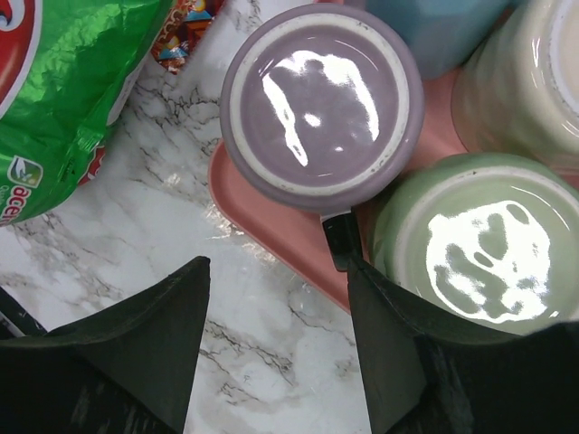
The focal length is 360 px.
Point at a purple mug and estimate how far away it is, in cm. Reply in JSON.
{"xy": [322, 95], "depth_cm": 13.8}
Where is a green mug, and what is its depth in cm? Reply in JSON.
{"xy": [475, 234], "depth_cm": 12.9}
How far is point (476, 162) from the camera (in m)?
0.13
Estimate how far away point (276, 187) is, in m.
0.14
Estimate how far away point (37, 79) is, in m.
0.17
